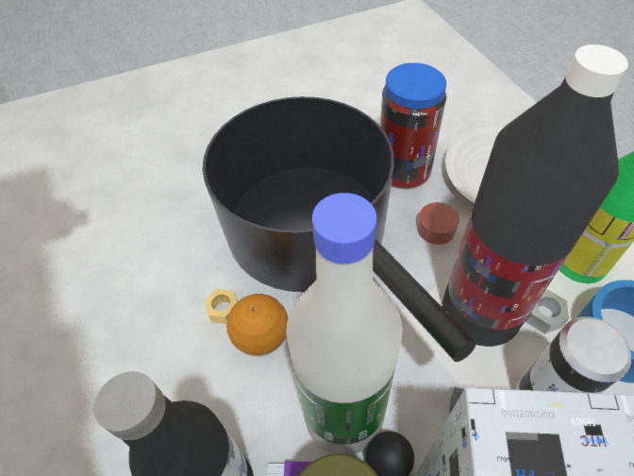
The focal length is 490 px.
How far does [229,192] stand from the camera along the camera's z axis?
1.971 ft

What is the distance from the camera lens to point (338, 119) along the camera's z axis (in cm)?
58.4

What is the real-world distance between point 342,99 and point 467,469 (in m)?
0.606

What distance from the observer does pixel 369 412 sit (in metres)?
0.357

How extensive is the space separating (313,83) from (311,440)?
1.765ft

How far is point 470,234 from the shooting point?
1.347ft

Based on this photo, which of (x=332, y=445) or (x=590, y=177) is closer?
(x=590, y=177)

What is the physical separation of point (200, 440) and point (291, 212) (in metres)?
0.348

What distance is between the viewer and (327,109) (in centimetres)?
57.9

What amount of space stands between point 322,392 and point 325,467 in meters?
0.051

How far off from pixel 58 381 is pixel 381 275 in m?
0.341

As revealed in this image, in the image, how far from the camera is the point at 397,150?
582mm

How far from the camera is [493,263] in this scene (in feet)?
1.289

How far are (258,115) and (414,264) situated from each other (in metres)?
0.253

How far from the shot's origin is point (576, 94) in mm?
285

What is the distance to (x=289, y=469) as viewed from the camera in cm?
42.9

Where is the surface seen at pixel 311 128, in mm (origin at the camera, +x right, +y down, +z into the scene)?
(-6, -136, 608)

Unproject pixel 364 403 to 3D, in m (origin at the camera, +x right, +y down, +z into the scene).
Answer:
(0.033, 0.114, 0.335)

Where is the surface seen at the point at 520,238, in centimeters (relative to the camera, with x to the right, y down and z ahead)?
(15.3, 0.0, 35.5)
